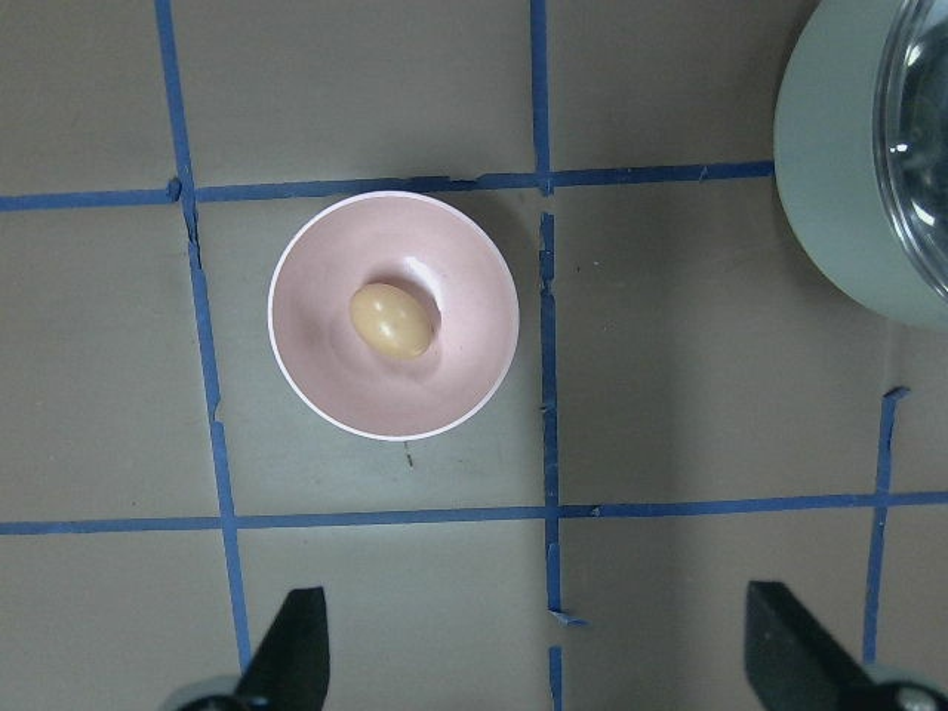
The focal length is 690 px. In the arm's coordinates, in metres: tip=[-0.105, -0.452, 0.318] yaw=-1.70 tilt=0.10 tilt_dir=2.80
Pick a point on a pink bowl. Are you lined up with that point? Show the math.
Pink bowl: at (406, 240)
Where the gripper would land: (507, 366)
Offset right in the image ≈ -0.065 m
Offset up in the image ≈ 0.073 m
Image right, in the arm's axes = (cos(yaw), sin(yaw)) = (cos(-1.70), sin(-1.70)) = (-0.129, -0.992)
Image up, in the arm's axes = (-sin(yaw), cos(yaw)) = (0.992, -0.129)
Move = offset right * image right + offset up * image up = -0.065 * (-0.129, -0.992) + 0.073 * (0.992, -0.129) = (0.081, 0.055) m
Goal = tip + move = (-0.105, -0.452) + (0.081, 0.055) = (-0.024, -0.397) m
Length of the move = sqrt(0.081^2 + 0.055^2) = 0.098 m
Lined up (within 0.02 m)? 0.098 >= 0.02, so no
